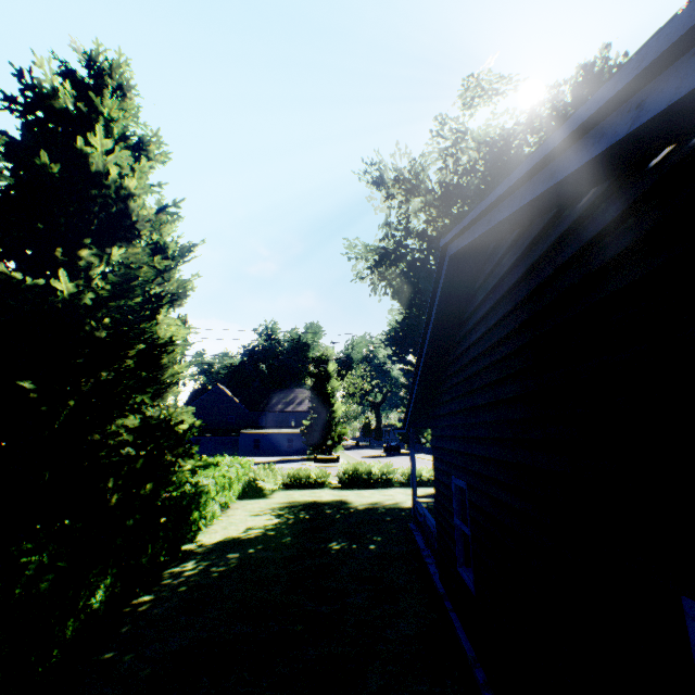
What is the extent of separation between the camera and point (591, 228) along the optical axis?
95.3 inches

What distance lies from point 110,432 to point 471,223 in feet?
30.0

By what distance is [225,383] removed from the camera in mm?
75688

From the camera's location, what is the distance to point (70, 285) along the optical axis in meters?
6.88

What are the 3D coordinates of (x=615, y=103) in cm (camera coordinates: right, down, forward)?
(108, -98, 140)

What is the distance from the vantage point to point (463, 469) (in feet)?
19.1

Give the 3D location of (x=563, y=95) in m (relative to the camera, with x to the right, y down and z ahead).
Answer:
(11.35, -13.29, 18.30)

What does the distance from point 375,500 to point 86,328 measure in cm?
1544

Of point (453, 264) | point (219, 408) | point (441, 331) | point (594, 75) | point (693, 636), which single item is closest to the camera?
point (693, 636)

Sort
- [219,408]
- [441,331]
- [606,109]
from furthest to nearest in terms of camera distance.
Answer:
[219,408], [441,331], [606,109]

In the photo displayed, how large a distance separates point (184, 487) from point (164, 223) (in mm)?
9850

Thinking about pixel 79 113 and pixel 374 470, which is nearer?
pixel 79 113

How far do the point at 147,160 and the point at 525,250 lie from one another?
1013 cm

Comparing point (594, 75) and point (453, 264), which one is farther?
point (594, 75)

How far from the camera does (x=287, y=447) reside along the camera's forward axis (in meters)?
53.2

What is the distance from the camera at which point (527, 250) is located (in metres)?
3.39

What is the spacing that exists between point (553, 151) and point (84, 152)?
10.3 m

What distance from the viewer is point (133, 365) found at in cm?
1088

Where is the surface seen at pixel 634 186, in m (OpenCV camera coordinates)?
(1.67, -0.94, 2.03)

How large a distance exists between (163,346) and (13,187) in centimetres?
586

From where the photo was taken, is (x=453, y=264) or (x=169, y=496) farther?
(x=169, y=496)

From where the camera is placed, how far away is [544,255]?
306 centimetres

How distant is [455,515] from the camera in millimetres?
6340
